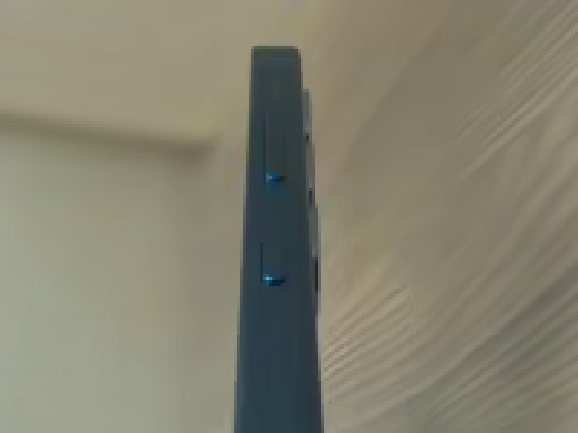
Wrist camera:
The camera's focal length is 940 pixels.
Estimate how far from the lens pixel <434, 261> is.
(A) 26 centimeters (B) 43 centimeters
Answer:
B
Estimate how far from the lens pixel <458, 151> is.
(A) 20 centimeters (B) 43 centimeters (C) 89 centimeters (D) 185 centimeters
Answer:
B
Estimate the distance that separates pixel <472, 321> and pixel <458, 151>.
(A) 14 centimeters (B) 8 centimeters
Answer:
B
